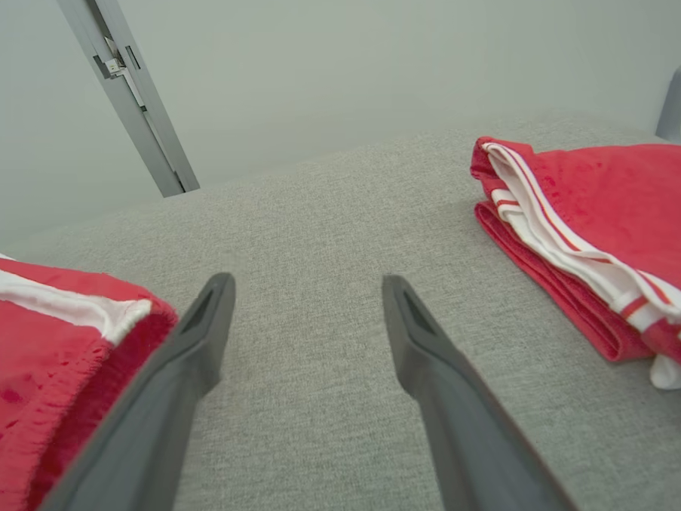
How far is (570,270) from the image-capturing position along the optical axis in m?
0.190

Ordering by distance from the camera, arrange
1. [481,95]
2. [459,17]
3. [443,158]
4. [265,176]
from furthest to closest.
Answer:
[481,95], [459,17], [265,176], [443,158]

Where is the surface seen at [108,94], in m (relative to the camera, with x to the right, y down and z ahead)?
(-0.386, -0.269, 0.575)

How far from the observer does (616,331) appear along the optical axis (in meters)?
0.166

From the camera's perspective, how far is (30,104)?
0.555 metres

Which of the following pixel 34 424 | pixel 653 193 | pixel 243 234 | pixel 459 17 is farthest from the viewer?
pixel 459 17

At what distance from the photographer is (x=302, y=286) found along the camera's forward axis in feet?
0.752

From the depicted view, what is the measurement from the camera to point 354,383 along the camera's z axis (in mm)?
176

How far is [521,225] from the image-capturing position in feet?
0.713

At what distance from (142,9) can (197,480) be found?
2.089ft

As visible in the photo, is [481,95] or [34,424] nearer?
[34,424]

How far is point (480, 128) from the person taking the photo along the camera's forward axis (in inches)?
15.14

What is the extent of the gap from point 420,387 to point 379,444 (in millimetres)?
88

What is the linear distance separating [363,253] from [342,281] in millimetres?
28

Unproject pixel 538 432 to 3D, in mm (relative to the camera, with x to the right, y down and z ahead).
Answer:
(75, 68, 151)

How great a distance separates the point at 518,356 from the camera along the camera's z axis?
0.579ft

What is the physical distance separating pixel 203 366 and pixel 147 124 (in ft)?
2.208

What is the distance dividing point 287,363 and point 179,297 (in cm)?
9.8

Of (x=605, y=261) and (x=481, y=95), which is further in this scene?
(x=481, y=95)

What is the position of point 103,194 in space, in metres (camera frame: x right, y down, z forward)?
(-0.455, -0.118, 0.669)

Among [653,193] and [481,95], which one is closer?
[653,193]

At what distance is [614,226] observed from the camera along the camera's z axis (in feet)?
0.682

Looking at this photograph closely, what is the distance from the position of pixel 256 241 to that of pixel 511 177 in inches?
6.72
